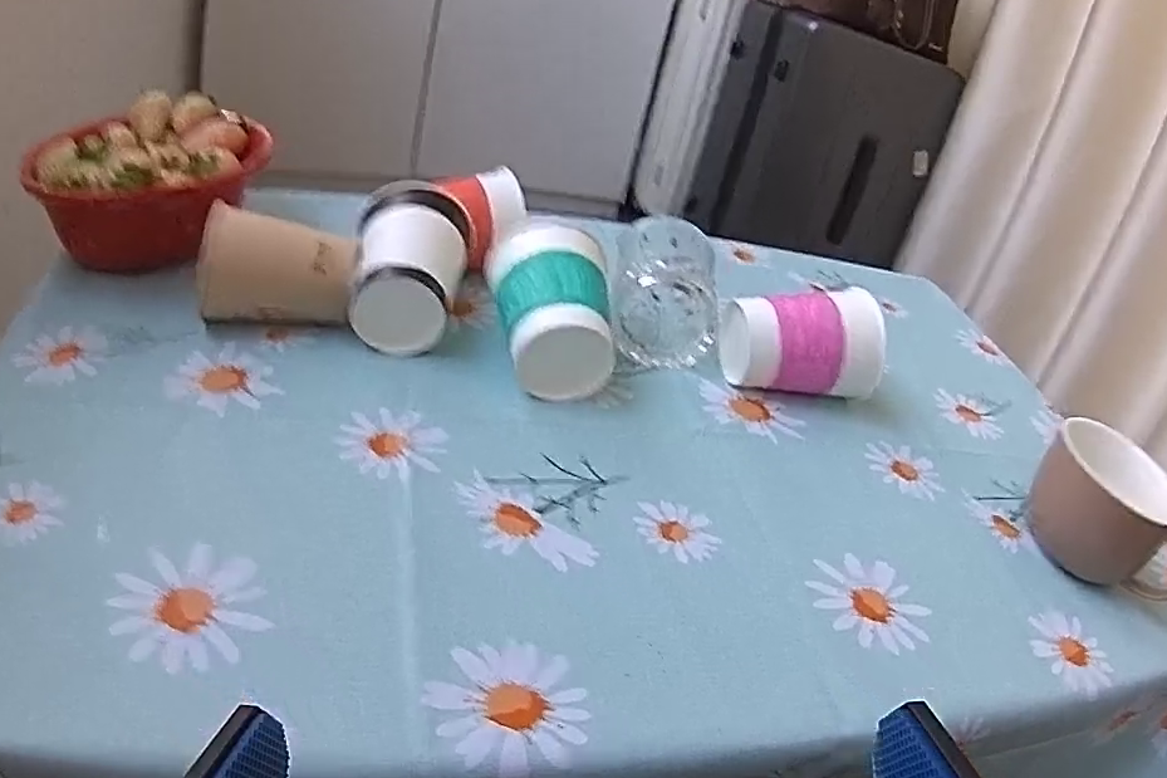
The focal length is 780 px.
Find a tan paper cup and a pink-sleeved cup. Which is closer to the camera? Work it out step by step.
Tan paper cup: pixel (271, 269), depth ≈ 39.3 cm
Pink-sleeved cup: pixel (805, 342), depth ≈ 45.3 cm
Compare the depths: 39.3 < 45.3
Closer to the camera: tan paper cup
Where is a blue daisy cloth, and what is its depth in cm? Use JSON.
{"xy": [533, 543], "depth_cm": 34.3}
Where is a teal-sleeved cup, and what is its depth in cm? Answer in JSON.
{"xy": [552, 307], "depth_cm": 39.9}
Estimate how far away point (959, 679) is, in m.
0.33
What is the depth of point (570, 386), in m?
0.42
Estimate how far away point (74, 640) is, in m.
0.25
